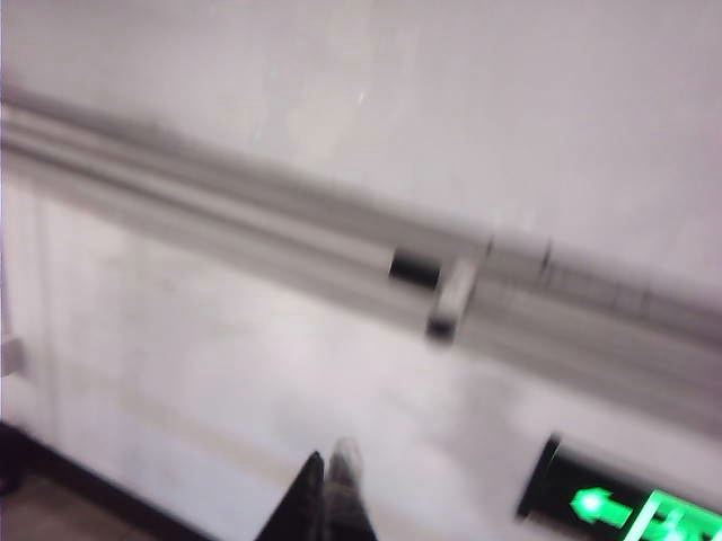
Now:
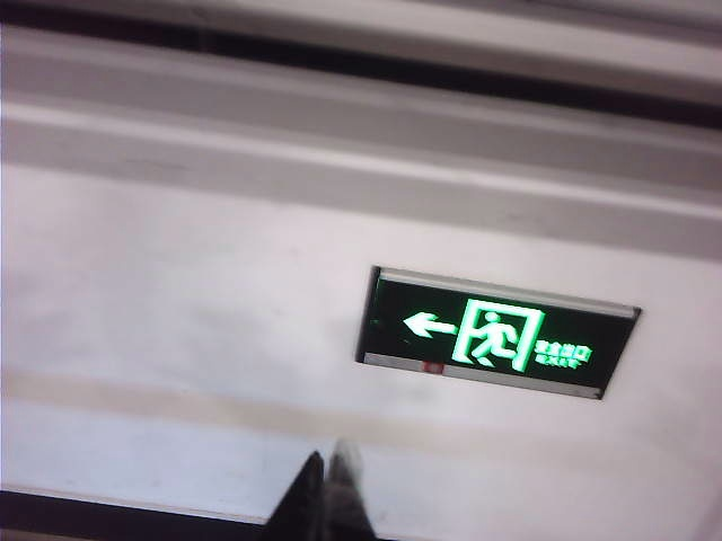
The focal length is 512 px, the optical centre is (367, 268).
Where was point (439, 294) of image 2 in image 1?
[622, 477]
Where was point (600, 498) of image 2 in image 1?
out of view
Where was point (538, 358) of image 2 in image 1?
out of view
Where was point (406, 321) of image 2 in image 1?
[580, 493]
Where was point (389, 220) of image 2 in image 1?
[582, 394]
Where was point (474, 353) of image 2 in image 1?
out of view
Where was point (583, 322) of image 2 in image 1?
out of view
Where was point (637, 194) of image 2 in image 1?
out of view
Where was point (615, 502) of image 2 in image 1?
out of view
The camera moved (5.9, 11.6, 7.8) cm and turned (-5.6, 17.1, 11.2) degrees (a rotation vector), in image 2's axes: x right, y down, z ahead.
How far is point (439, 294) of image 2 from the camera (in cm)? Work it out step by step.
Match in image 1: (622, 477)
Lens distortion: small
Without the rotation = (622, 477) rotated by (5.6, -17.1, -11.2) degrees = (474, 371)
Shift in y = 371 − 294 = 77 px
Pixels from centre = 371 − 268 = 103 px
Depth = (focal length × move down − pixels from centre × move ahead) / shift = (512 × 11.6 − 103 × 7.8) / 77 = (5939.2 − 803.4) / 77 = 5135.8 / 77 = 66.7 cm
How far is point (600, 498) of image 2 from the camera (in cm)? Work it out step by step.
Match in image 1: out of view, so can't triangulate
Depth ≈ 81.5 cm
